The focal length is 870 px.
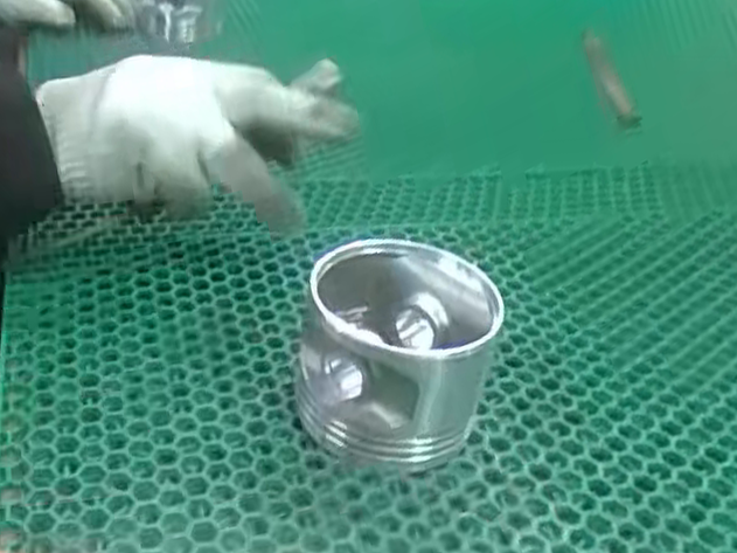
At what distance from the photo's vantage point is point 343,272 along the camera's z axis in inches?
15.77

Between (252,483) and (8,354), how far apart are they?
0.468 ft

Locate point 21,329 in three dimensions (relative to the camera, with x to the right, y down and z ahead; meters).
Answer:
(-0.175, 0.027, 0.417)

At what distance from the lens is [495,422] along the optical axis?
0.406 m

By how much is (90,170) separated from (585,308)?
272 mm

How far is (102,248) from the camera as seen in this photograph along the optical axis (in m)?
0.474

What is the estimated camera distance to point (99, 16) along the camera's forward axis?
0.739 m

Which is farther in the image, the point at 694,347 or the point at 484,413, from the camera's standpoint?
the point at 694,347

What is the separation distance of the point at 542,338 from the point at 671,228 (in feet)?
0.554

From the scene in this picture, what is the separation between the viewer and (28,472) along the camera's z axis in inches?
13.47

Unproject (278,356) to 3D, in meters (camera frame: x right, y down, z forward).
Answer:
(-0.045, 0.039, 0.421)

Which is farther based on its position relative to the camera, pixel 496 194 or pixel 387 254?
pixel 496 194

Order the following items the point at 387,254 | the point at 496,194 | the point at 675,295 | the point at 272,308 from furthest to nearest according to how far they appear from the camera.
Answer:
the point at 496,194
the point at 675,295
the point at 272,308
the point at 387,254

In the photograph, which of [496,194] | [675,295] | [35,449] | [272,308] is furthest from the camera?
[496,194]

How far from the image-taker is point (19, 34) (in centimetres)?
77.0

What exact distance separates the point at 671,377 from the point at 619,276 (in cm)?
9.4

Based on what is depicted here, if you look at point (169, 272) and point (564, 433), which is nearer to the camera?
point (564, 433)

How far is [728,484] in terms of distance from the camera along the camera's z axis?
1.296ft

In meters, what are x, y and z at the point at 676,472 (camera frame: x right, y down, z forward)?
(0.127, 0.083, 0.397)

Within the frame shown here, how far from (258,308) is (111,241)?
100mm

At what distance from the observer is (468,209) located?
0.578m

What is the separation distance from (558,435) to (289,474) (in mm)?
125

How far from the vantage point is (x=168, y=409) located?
38.3 centimetres
